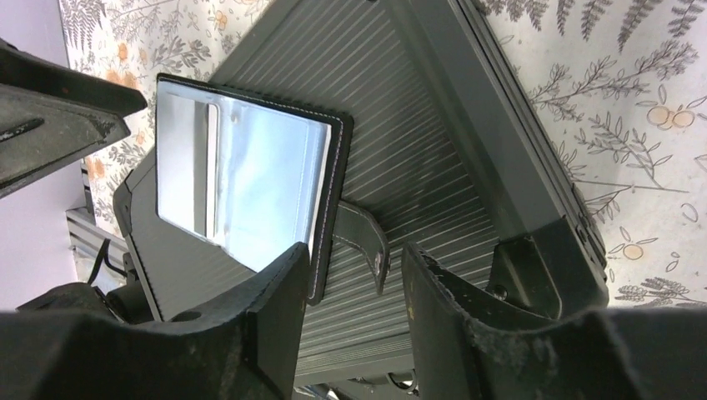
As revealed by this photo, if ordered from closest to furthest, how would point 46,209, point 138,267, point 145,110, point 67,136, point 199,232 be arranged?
point 67,136, point 199,232, point 138,267, point 145,110, point 46,209

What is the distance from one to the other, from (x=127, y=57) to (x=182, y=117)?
30.1 centimetres

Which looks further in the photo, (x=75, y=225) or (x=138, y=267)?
(x=75, y=225)

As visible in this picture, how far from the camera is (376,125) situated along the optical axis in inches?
6.38

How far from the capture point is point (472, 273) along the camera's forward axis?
0.15m

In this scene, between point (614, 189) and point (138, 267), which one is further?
point (138, 267)

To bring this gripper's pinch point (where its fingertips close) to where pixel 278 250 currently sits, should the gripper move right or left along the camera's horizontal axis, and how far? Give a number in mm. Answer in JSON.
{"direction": "left", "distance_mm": 43}

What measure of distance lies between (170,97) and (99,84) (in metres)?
0.07

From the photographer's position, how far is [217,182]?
0.717 feet

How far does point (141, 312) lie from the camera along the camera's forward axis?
1.462 feet

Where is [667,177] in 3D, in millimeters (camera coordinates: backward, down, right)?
(-192, -14, 167)

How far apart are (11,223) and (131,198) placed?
1.575 feet

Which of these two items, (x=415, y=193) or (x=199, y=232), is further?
(x=199, y=232)

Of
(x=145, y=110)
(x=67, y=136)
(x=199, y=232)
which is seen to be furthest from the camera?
(x=145, y=110)

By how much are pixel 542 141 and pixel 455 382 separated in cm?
16.4

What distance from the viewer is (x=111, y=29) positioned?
44.1 cm

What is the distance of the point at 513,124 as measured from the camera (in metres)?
0.14

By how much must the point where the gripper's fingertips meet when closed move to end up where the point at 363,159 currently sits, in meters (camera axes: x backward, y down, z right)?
(-0.020, -0.039, 0.004)

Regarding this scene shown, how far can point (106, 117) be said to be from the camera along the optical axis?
194 mm

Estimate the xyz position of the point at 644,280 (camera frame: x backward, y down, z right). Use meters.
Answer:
(-0.208, 0.044, 0.167)

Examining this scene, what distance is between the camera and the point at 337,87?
17.0 centimetres

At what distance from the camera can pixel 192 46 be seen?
1.210 ft

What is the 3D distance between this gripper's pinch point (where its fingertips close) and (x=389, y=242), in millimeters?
26

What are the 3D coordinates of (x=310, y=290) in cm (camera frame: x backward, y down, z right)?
(-19.4, 4.6, -2.5)

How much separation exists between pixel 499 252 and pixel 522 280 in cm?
1.3

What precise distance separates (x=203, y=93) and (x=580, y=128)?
0.722ft

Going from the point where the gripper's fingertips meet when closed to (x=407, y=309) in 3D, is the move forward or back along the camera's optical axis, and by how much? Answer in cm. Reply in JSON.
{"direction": "back", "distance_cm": 4.0}
